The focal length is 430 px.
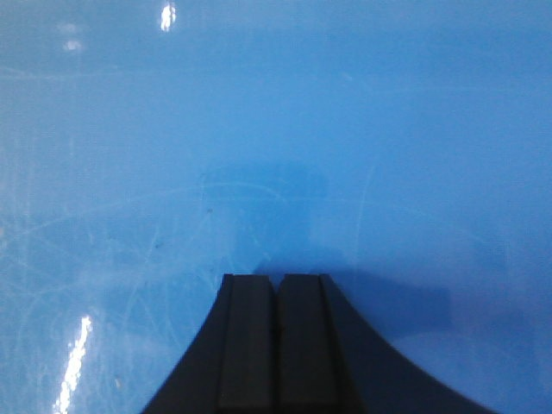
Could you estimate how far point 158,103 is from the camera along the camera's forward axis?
0.420ft

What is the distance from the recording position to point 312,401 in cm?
7.0

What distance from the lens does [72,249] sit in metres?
0.12

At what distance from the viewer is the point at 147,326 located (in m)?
0.12

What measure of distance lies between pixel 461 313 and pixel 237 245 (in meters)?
0.07

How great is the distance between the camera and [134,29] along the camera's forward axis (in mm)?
130

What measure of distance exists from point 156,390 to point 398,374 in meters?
0.08

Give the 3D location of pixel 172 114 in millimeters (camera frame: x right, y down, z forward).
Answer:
(-30, -23, 128)

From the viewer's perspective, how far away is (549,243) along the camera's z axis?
0.12 meters

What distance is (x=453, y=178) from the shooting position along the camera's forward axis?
0.407 ft

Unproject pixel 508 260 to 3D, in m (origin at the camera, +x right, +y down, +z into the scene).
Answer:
(0.066, 0.019, 0.121)

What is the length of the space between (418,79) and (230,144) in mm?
59

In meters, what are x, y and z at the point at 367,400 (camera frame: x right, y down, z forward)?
(0.013, 0.030, 0.061)

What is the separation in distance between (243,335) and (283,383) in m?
0.01

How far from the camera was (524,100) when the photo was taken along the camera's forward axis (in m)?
0.13

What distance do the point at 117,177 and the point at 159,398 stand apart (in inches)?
2.97

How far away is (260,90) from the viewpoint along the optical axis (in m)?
0.13

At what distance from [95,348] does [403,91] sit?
0.12 metres
